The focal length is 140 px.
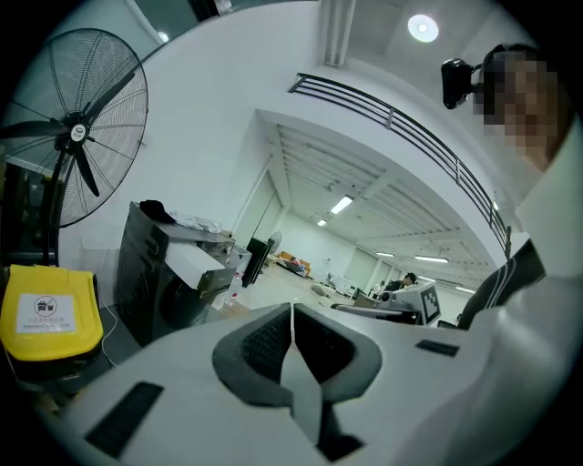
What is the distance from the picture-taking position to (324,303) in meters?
3.986

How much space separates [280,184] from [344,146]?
2.769 meters

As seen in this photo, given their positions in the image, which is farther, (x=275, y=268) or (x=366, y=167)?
(x=275, y=268)

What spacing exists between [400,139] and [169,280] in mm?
2548

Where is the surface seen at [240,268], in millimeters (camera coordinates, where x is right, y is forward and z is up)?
(-866, 2237, -589)

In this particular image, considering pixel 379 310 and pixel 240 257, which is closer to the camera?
pixel 379 310

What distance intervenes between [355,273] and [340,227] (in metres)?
2.385

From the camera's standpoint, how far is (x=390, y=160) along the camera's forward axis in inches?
52.00

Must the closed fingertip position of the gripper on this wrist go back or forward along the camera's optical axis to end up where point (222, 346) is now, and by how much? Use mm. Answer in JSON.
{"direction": "back", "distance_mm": 61}

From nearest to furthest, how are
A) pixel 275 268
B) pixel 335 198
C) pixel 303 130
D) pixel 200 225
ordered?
1. pixel 200 225
2. pixel 303 130
3. pixel 335 198
4. pixel 275 268

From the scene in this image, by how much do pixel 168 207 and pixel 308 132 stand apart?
185.3cm

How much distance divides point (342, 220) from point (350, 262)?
90.79 inches

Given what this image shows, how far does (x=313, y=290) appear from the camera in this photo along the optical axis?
483.9cm

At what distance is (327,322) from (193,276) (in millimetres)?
564

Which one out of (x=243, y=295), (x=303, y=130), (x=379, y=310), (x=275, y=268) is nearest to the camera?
(x=379, y=310)

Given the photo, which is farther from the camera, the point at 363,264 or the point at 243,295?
the point at 363,264

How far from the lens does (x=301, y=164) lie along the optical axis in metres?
2.851

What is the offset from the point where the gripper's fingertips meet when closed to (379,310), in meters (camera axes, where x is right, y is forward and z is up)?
(0.123, 0.057, -0.059)

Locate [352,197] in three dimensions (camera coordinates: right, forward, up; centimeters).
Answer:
(121.1, 253.3, 72.7)

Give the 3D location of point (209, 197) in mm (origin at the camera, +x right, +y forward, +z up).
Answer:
(-1040, 1575, 470)

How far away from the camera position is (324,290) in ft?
15.356

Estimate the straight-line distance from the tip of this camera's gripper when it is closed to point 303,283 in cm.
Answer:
547.9

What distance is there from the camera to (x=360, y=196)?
8.865 ft

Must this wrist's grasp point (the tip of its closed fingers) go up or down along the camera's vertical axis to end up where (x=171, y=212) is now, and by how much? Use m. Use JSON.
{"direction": "up", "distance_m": 0.191}

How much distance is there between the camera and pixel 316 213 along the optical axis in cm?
543.7

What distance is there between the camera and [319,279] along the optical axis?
6073 mm

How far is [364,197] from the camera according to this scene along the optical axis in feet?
8.395
